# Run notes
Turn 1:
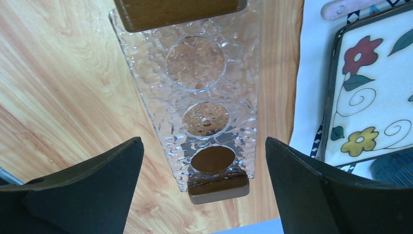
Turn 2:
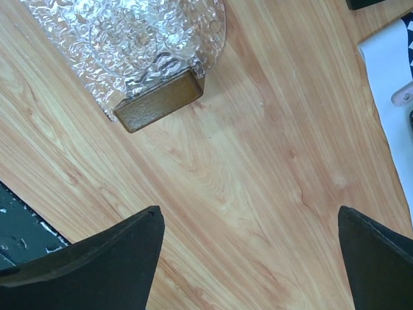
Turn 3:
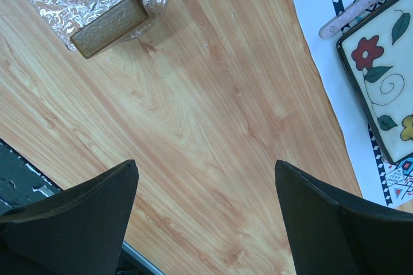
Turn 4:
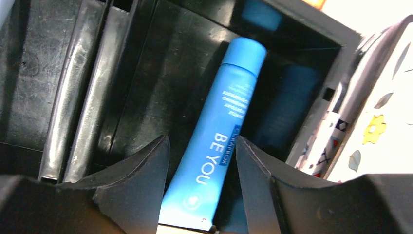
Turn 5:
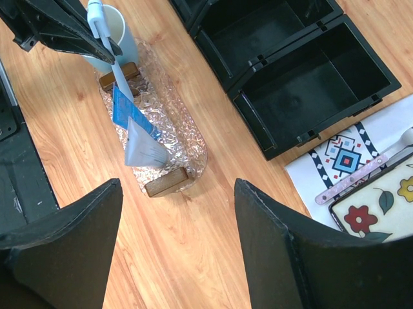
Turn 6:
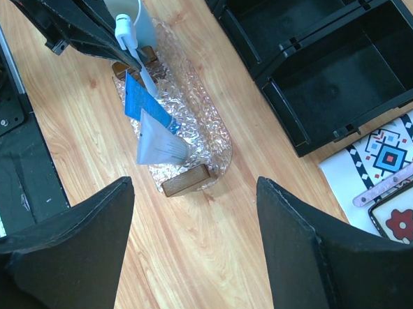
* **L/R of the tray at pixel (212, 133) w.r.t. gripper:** right
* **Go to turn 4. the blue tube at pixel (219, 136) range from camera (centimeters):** 14.9
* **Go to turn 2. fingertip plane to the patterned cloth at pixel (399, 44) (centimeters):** 18.7
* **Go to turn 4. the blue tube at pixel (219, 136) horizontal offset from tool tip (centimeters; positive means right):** 1.7
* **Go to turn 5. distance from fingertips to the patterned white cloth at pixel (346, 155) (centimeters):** 36.2
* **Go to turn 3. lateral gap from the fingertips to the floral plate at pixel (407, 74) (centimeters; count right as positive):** 25.4
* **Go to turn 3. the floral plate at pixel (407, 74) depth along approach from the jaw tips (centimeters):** 17.0
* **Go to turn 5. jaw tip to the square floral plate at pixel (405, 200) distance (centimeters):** 39.4
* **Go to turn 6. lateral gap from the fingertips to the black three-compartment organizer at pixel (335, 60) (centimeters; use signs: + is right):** 20.2
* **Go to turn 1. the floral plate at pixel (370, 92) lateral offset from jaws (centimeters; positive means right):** 18.8
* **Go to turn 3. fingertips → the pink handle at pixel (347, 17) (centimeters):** 24.7
